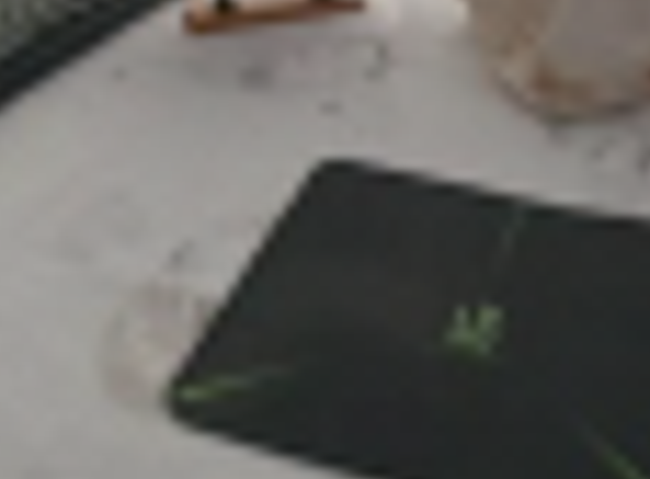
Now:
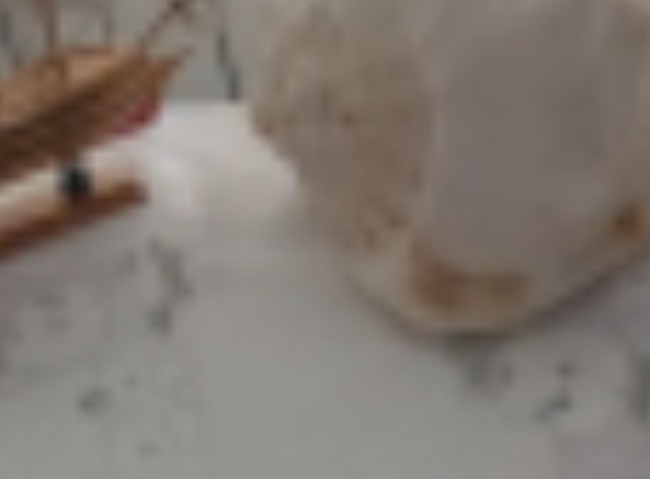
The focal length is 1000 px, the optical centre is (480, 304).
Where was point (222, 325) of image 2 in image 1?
[411, 83]
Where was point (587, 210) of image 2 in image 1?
[633, 58]
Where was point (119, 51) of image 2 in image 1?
out of view
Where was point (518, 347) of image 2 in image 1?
[582, 126]
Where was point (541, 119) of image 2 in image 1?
[619, 4]
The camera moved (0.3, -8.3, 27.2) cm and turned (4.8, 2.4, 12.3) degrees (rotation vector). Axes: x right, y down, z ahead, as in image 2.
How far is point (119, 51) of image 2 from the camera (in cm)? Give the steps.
Match in image 1: out of view, so can't triangulate
Depth by eye ≈ 42.1 cm
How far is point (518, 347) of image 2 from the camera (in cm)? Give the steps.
Match in image 1: (582, 126)
Lens distortion: small
With the camera's turn undone = (582, 126) rotated by (-4.8, -2.4, -12.3) degrees = (508, 198)
Parallax in y = 198 − 347 = -149 px
Pixels from centre = 198 − 304 = -106 px
Depth = (focal length × move down − pixels from centre × move ahead) ÷ parallax = (1000 × (-8.3) − (-106) × 27.2) ÷ (-149) = (-8300 − (-2883.2)) ÷ (-149) = -5416.8 ÷ (-149) = 36.4 cm
